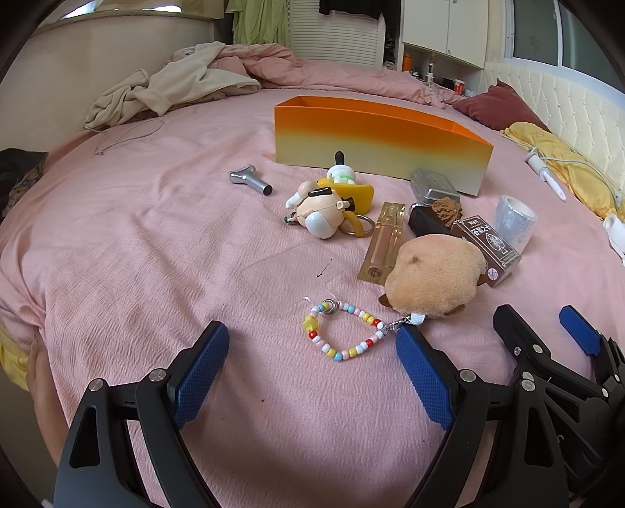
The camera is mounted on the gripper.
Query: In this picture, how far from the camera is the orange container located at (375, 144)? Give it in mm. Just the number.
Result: 211
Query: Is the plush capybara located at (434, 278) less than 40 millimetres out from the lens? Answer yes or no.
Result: No.
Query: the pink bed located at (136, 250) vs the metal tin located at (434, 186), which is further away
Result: metal tin
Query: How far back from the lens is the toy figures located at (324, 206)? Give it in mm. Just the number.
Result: 151
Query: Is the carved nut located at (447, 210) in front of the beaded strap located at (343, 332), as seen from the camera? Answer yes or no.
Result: No.
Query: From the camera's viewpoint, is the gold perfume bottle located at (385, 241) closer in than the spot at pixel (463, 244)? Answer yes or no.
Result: No.
